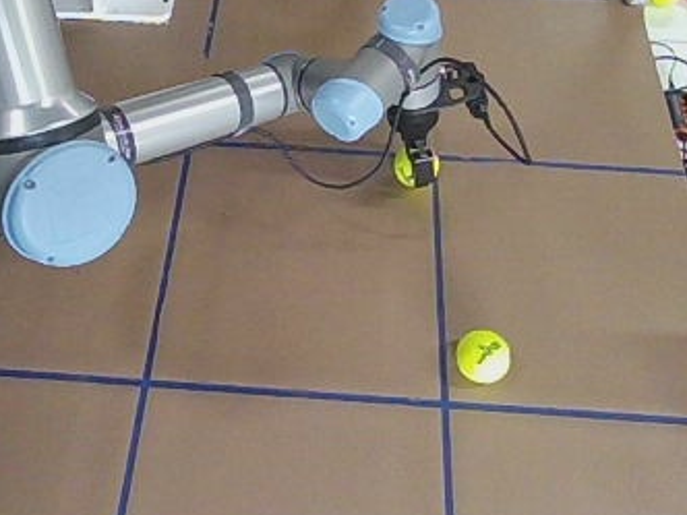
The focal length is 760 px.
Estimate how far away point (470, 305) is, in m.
1.08
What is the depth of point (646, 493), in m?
0.94
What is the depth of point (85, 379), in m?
1.02
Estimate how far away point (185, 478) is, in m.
0.95
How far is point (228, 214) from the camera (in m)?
1.17
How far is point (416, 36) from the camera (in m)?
0.91
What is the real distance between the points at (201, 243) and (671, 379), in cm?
67.8
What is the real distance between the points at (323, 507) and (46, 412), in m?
0.38
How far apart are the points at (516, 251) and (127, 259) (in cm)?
57.7
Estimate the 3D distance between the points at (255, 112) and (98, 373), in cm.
41.3
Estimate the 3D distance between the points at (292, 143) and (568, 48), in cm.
54.0
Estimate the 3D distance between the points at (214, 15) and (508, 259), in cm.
69.0
